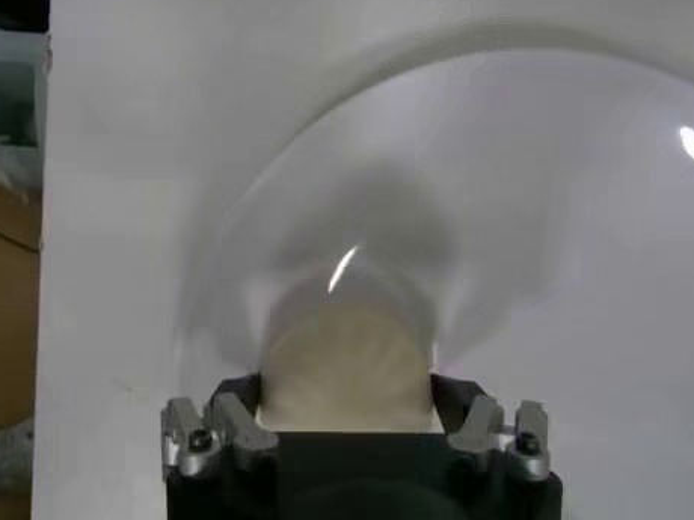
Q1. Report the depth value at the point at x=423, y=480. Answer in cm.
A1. approximately 14.2 centimeters

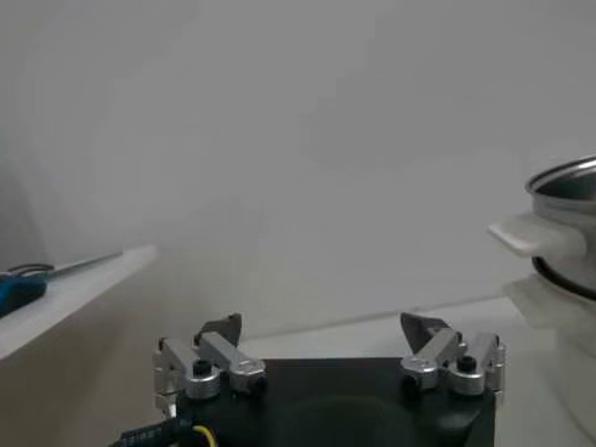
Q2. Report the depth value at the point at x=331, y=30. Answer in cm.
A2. approximately 59.8 centimeters

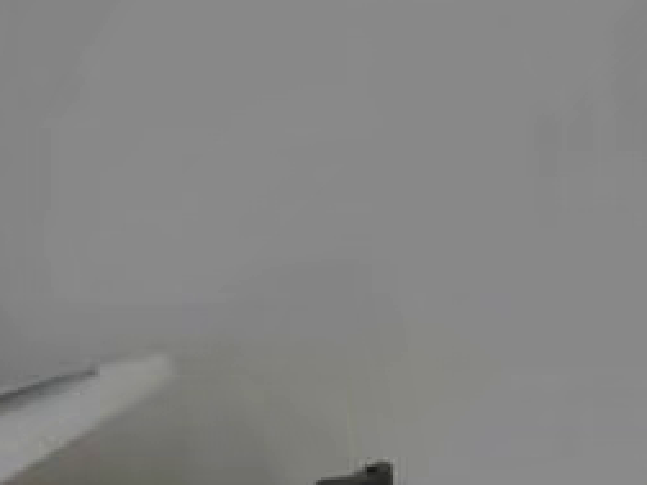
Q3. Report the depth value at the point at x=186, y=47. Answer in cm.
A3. approximately 70.8 centimeters

